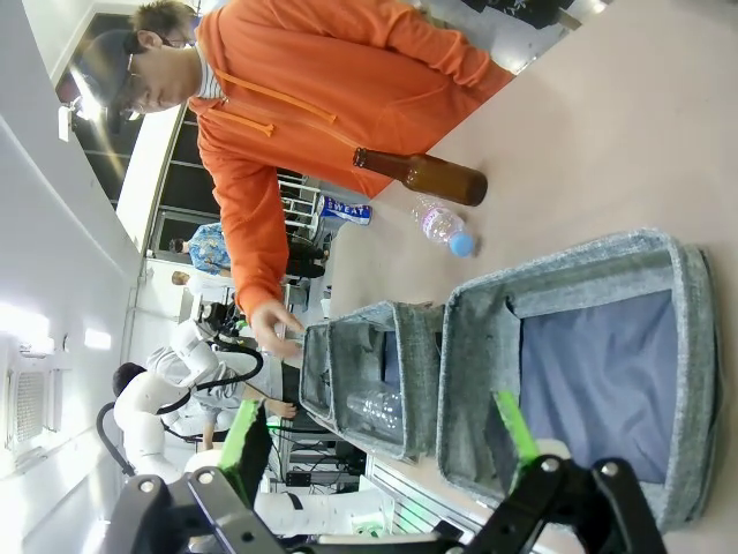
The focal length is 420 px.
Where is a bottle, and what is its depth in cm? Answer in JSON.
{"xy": [431, 176], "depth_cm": 54.1}
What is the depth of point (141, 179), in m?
5.28
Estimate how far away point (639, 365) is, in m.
0.30
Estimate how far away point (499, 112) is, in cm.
55.8
